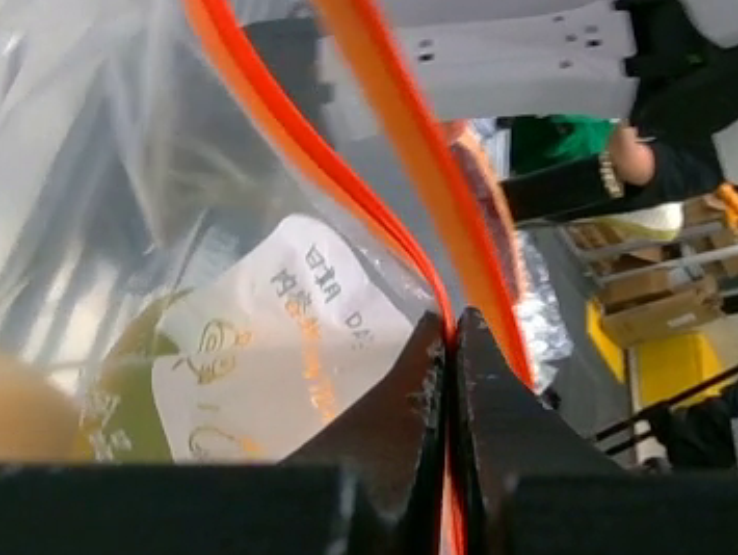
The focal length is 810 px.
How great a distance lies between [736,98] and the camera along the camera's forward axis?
464 millimetres

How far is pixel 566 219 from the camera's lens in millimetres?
1137

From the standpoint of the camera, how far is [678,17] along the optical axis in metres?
0.453

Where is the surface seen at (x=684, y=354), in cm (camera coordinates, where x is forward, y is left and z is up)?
(432.3, -173.1, -42.4)

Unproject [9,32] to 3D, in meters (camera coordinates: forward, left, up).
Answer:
(0.472, 0.202, 0.139)

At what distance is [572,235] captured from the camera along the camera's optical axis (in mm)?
4298

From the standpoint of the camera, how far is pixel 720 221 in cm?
423.0

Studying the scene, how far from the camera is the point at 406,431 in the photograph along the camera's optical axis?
0.292ft

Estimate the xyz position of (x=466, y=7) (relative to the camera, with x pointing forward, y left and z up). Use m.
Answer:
(0.875, -0.108, 0.299)

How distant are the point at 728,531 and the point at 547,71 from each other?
1.568ft

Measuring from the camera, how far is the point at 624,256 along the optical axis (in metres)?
4.415

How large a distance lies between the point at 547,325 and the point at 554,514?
1357mm

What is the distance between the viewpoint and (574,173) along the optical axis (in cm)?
103.6

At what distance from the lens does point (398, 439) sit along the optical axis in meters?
0.087
